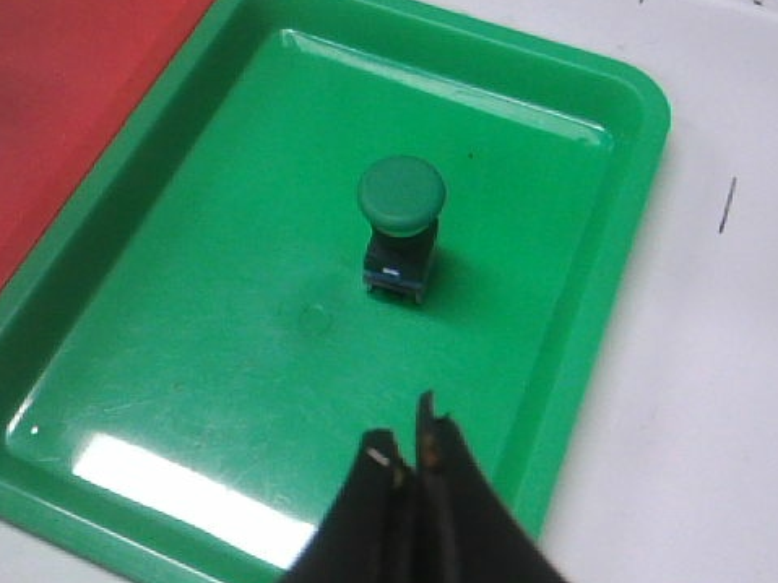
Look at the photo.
If held right in front of the wrist camera, which would block less of the view, the green tray near column 166, row 390 or the green button near column 400, row 187?
the green button

Say someone nudges the green tray near column 166, row 390 straight toward the middle of the picture. Would it slide left or right?
right

Between the red tray near column 62, row 4 and the image centre, which has the larger pixel x-coordinate, the centre or the object?
the centre

Lit by the same flash from equal distance, which of the green button near column 400, row 187 or the green tray near column 166, row 390 would block more of the light?
the green tray

